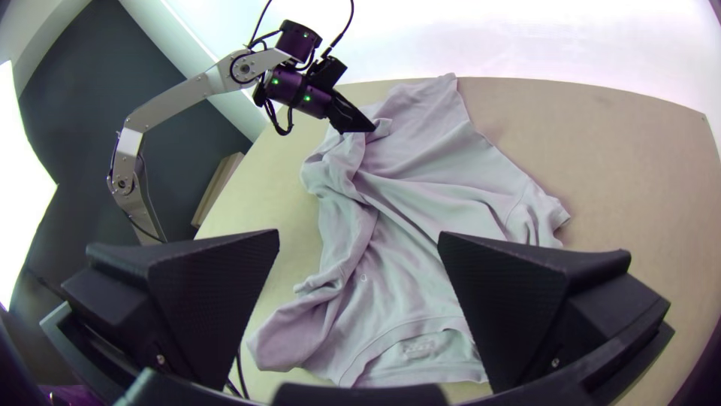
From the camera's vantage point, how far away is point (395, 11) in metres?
0.464

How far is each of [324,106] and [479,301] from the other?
380 mm

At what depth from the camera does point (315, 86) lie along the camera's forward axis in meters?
0.391

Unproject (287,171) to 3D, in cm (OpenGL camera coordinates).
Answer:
(-17.1, 0.1, -59.9)

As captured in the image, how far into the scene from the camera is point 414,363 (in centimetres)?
24.0

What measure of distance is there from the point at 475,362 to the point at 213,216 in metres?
0.728

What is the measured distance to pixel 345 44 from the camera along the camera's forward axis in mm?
612

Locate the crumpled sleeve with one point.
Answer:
[544,218]

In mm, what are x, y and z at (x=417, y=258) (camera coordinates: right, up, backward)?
(77, -116, -326)

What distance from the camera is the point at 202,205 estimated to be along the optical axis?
1.376 m

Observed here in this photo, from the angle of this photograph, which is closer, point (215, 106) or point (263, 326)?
point (263, 326)

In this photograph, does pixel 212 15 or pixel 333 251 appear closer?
pixel 333 251

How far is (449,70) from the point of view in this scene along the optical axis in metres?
0.524

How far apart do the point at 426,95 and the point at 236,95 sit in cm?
110.4

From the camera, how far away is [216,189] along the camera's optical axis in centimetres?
137.7

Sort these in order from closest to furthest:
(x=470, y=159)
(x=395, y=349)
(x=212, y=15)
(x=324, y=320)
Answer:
1. (x=395, y=349)
2. (x=324, y=320)
3. (x=470, y=159)
4. (x=212, y=15)

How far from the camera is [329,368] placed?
279 millimetres

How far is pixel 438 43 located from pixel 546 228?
41.8 cm
